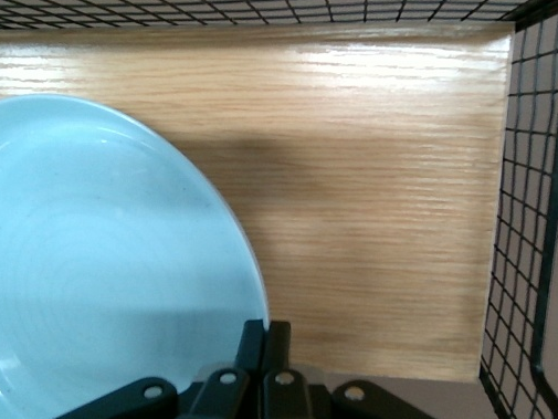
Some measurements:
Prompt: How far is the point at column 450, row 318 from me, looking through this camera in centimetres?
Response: 18.5 cm

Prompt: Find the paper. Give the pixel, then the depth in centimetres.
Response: I can't find the paper in this picture.

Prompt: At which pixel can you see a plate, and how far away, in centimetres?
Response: column 74, row 280, 19.8 cm

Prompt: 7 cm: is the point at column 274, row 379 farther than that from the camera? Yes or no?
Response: Yes

